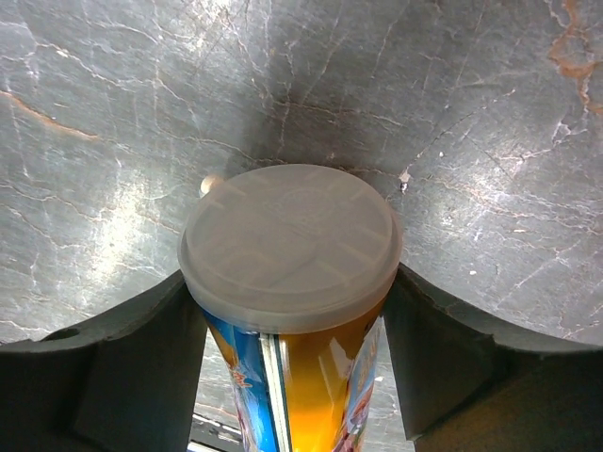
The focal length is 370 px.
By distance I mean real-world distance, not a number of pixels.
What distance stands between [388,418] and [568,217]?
0.586ft

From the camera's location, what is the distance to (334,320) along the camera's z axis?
9.6 centimetres

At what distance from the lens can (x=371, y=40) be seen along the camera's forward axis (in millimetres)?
112

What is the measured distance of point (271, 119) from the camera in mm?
130

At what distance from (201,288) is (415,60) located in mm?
94

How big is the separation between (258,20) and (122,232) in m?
0.11

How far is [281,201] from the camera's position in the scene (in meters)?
0.12

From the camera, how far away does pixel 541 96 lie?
0.12 meters

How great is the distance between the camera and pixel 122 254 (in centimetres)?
17.8

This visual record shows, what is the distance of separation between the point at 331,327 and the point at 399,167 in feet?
0.23

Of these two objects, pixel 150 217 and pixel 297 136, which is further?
pixel 150 217

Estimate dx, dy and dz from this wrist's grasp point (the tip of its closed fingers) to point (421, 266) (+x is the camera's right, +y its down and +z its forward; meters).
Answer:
(0.056, 0.001, 0.016)

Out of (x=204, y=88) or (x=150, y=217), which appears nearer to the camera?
(x=204, y=88)

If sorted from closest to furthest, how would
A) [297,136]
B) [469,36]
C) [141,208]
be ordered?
[469,36]
[297,136]
[141,208]

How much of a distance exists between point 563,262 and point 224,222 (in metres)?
0.14

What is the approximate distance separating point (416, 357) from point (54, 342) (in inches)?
3.52

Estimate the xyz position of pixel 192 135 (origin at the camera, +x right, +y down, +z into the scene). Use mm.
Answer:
(-40, -34, 137)

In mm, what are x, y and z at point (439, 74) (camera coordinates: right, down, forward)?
(44, -49, 116)

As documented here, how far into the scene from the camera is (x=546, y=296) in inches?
6.68

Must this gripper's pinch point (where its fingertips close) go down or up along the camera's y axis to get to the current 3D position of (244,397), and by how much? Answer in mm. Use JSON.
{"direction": "down", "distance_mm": 40}

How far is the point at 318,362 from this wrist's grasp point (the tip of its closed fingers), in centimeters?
5.0

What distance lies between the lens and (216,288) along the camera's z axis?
9.7 centimetres

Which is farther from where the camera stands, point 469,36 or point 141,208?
point 141,208

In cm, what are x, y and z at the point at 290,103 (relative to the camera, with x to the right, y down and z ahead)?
(-0.4, -4.3, 12.6)

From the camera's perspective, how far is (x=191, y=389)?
118 mm

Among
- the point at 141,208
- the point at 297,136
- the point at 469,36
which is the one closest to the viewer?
the point at 469,36

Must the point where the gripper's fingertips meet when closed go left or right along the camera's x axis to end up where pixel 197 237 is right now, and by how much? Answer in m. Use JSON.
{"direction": "left", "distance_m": 0.028}
